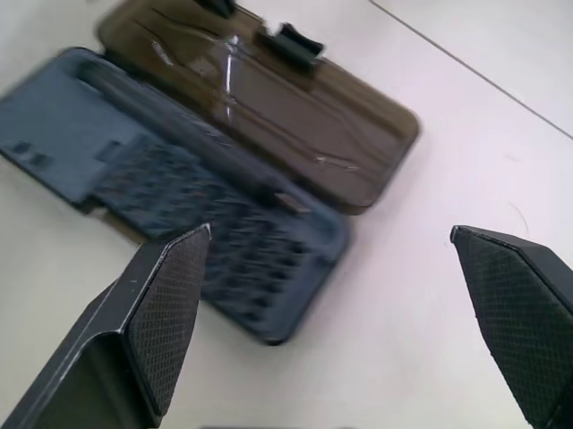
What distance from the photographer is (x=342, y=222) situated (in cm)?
20.0

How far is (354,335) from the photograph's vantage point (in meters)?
0.187

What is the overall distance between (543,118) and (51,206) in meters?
0.346

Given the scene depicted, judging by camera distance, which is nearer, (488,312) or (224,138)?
(488,312)

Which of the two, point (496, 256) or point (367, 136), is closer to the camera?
point (496, 256)

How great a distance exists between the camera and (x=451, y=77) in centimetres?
27.1

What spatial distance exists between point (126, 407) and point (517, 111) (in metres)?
0.314

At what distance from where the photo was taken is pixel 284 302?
0.178m

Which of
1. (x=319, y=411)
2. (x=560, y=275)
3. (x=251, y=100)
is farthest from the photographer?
(x=251, y=100)

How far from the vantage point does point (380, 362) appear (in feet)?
0.591

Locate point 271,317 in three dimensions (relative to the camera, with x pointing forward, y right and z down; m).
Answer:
(0.174, -0.005, 0.051)

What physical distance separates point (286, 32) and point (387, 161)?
0.111 metres

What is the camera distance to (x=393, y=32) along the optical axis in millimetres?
280

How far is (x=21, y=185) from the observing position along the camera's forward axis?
0.626 feet

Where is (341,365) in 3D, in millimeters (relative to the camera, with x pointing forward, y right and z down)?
(181, 31, 78)

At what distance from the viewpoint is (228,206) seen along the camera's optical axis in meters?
0.193

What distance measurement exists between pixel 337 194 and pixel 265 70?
0.097 metres

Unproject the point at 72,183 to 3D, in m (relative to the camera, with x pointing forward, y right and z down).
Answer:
(0.185, -0.110, -0.016)

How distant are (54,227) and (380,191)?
183 mm

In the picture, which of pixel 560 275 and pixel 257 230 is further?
pixel 257 230

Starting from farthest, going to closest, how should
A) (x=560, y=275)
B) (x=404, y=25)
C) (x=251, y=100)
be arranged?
(x=404, y=25) > (x=251, y=100) > (x=560, y=275)

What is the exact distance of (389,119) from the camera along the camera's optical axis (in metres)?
0.225

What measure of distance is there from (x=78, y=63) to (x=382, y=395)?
25.2cm
